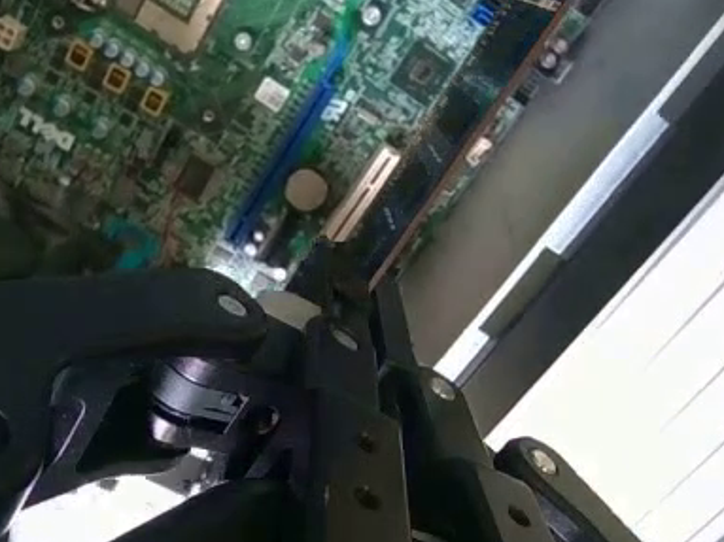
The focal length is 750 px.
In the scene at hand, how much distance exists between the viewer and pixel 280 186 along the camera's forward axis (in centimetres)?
36.3

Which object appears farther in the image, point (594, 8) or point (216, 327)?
point (594, 8)

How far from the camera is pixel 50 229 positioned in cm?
30.0

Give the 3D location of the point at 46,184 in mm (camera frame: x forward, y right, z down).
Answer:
(357, -153, -42)

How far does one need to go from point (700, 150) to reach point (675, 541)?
372mm

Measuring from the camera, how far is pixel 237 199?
0.366 metres

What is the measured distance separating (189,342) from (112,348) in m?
0.012

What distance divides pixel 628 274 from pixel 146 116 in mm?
231

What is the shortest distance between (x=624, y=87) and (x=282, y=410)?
0.718ft

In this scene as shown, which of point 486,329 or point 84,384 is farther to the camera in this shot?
point 486,329

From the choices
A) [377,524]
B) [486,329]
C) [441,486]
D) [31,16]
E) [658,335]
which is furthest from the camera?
[658,335]

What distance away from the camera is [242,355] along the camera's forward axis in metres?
0.106

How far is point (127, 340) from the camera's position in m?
0.090

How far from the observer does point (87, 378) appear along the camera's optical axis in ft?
0.283

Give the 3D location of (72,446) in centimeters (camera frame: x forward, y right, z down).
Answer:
(8.8, -3.5, 2.1)

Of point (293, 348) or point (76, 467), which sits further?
point (293, 348)

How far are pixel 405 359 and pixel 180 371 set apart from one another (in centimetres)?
4.5

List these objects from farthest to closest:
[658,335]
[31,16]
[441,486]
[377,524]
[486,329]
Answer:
[658,335] → [31,16] → [486,329] → [441,486] → [377,524]

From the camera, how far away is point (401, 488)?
0.087 meters

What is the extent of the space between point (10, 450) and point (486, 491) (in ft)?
0.181

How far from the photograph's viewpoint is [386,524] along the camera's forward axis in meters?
0.078

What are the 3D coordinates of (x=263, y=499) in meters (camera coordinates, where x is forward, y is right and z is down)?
(0.085, -0.011, 0.027)

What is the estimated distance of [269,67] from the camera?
0.341 metres
